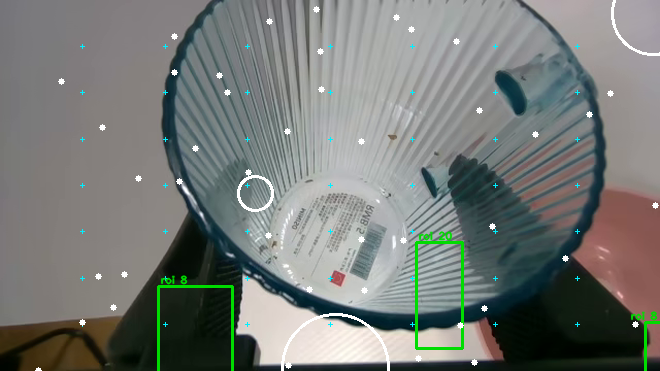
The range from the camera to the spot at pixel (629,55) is 300 mm.
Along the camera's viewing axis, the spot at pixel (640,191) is 267 mm out.
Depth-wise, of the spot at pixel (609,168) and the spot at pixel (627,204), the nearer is the spot at pixel (627,204).
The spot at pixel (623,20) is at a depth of 311 mm.
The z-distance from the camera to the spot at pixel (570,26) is 323 mm.
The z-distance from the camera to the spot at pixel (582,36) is 317 mm.
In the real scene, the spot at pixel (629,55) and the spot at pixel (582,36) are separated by 42 mm, point to point.
